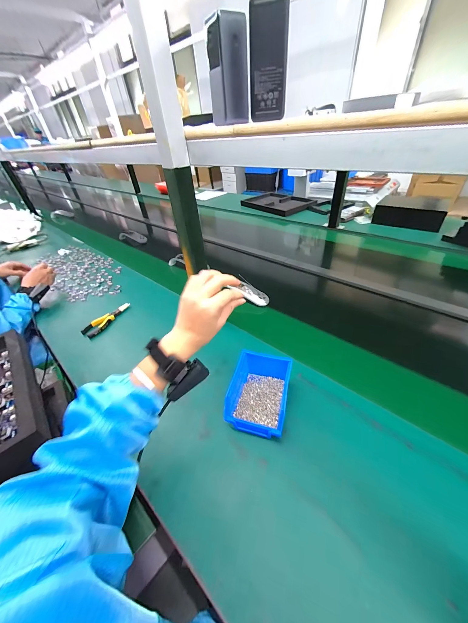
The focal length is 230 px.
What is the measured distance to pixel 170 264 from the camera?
0.996 metres

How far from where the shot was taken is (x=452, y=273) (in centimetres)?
94.9

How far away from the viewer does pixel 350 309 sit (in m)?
1.416

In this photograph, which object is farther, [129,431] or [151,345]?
[151,345]

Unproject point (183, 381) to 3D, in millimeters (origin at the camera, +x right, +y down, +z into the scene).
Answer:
(-76, 106, 353)

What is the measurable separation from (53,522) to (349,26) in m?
1.376

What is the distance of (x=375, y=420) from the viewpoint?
1.437 ft

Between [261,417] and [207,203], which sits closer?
[261,417]

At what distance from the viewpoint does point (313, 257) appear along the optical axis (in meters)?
1.867

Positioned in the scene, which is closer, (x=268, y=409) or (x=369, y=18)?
(x=268, y=409)

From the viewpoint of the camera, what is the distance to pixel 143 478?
15.02 inches

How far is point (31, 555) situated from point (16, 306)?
0.792 m

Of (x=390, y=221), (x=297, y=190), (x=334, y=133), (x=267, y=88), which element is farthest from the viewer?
(x=297, y=190)

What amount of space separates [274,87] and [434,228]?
1.024 meters

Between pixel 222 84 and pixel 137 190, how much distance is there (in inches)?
82.01

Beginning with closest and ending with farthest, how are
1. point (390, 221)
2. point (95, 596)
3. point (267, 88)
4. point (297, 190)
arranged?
point (95, 596), point (267, 88), point (390, 221), point (297, 190)

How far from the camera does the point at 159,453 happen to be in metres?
0.410

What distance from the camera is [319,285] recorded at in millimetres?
1397

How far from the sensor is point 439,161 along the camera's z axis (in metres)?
0.238

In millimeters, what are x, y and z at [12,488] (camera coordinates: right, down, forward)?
(-223, 178, 234)

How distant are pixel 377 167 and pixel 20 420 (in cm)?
55.9

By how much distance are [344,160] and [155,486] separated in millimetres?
556

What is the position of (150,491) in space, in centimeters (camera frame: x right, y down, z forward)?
(-13.5, 29.3, 37.7)
